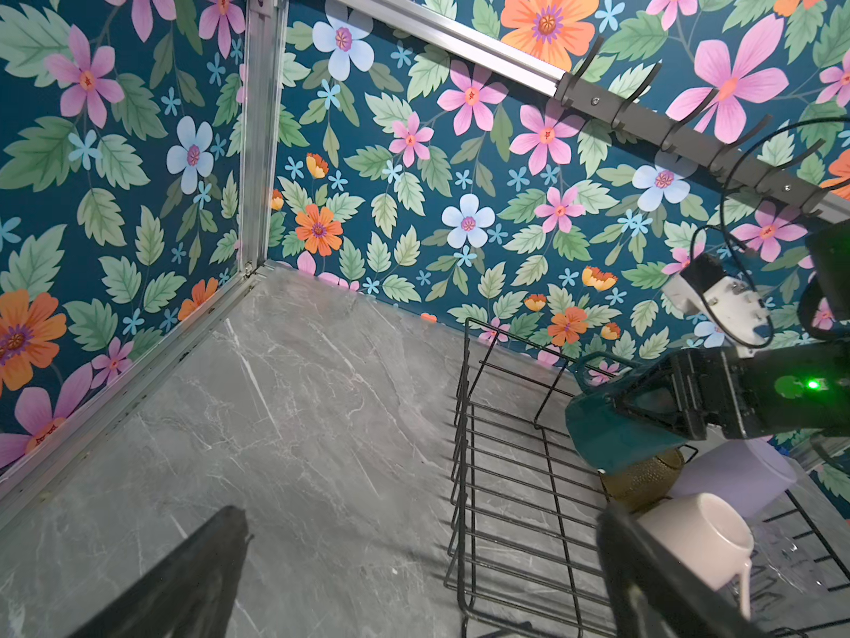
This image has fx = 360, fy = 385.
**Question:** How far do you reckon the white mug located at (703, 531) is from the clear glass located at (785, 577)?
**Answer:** about 9.9cm

